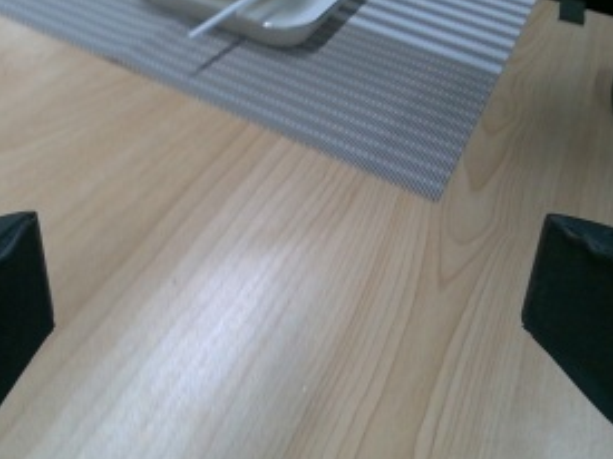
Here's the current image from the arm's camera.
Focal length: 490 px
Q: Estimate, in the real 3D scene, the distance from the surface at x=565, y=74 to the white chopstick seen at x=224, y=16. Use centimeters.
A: 24.8 centimeters.
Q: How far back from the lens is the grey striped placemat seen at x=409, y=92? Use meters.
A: 0.329 meters.
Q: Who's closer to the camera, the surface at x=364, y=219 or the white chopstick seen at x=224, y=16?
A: The surface at x=364, y=219.
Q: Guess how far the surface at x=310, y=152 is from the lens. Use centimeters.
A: 27.6 centimeters.
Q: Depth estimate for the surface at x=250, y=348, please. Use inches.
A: 7.6 inches.
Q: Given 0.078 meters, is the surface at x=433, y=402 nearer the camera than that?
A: No.
